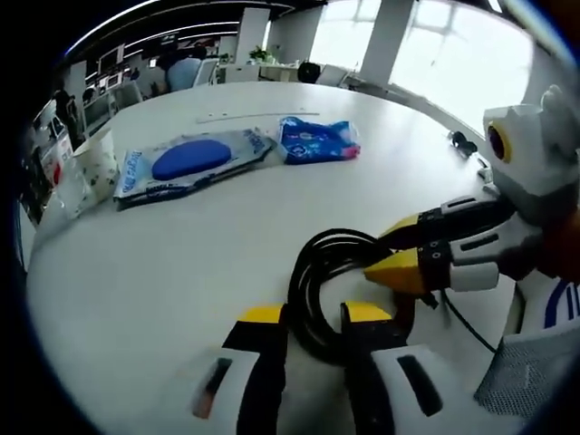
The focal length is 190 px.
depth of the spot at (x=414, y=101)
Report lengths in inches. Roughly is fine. Looks like 73 in.
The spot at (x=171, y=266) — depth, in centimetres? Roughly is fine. The spot at (x=171, y=266) sits about 12 cm away.
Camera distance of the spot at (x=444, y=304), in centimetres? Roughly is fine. It's 14 cm away.
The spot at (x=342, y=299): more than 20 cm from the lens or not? Nope
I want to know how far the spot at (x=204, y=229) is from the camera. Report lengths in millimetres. Roughly 155 mm from the viewpoint.
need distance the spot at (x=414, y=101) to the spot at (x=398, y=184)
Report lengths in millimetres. 2515 mm
